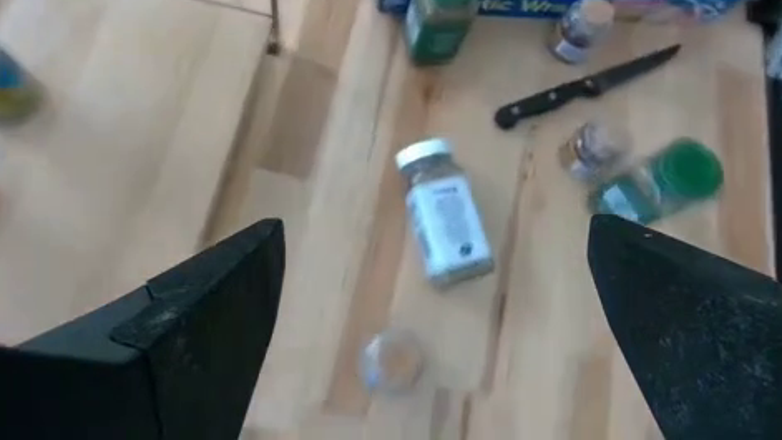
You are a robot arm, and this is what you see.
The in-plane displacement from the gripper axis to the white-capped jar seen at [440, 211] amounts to 3 centimeters to the right and 12 centimeters down.
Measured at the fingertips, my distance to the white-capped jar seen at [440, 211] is 29 centimeters.
